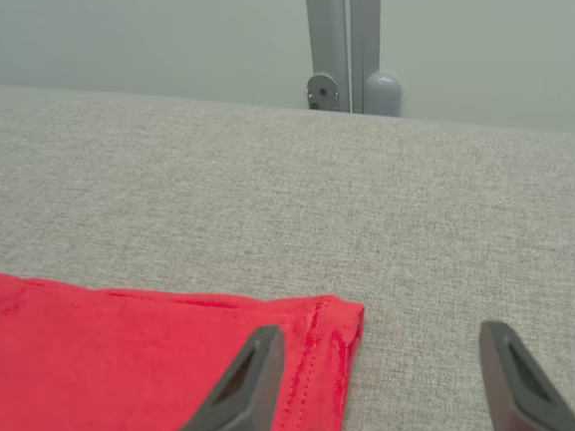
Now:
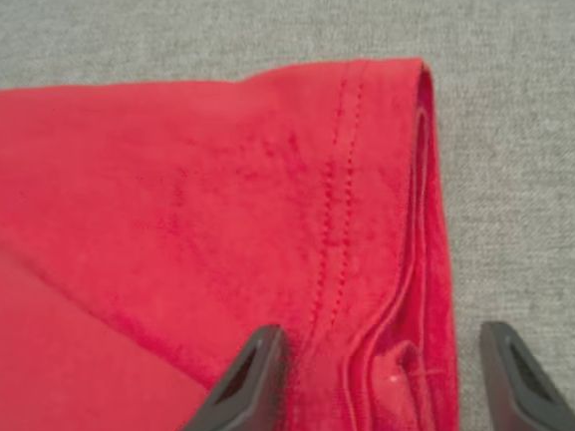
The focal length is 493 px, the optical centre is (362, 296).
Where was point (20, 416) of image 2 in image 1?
out of view
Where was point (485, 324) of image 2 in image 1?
moved
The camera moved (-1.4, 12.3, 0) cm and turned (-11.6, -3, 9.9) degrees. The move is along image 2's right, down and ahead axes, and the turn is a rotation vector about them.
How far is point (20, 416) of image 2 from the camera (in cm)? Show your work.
In image 1: out of view, so can't triangulate
Depth ≈ 10.4 cm
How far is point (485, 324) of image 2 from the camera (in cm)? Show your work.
In image 1: it moved, so can't triangulate
Depth ≈ 10.1 cm
